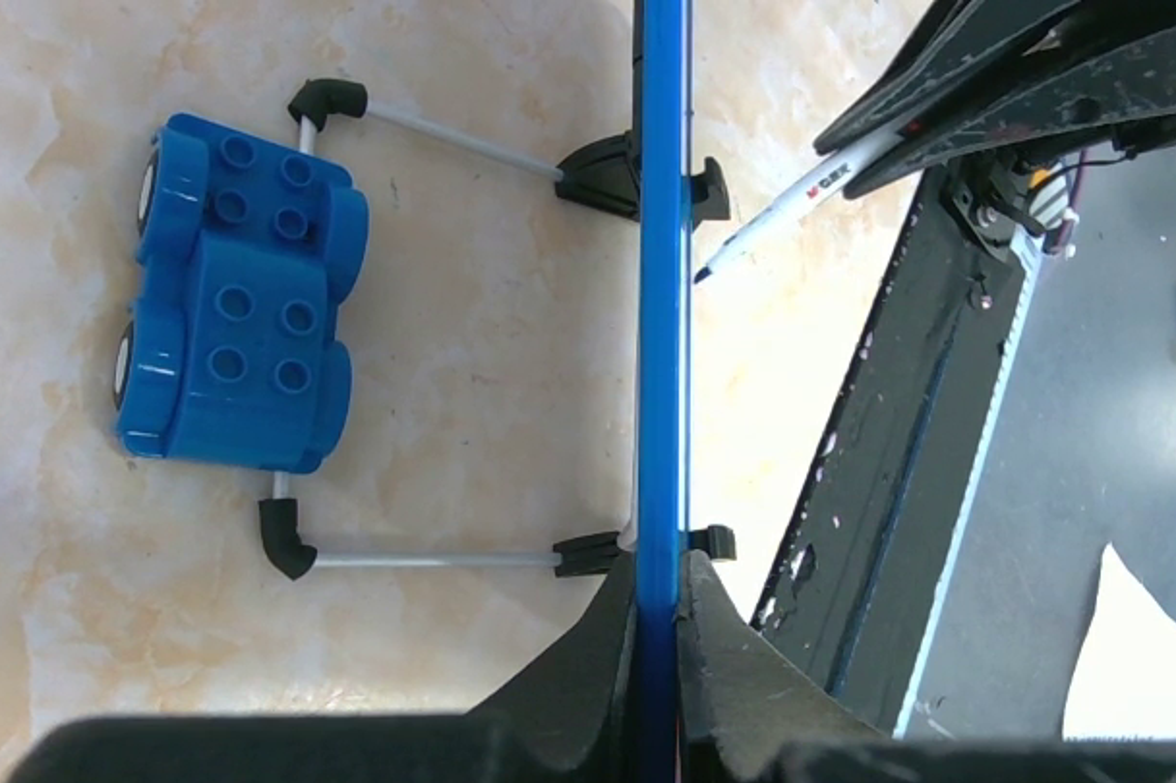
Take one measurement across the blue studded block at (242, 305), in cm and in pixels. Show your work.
True size ≈ 9.3 cm
Endpoints: (225, 462), (262, 140)
Size in the image = √((262 − 225)² + (462 − 140)²) = 324 px
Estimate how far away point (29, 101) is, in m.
0.22
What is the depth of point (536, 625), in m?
0.31
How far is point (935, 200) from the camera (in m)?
0.50
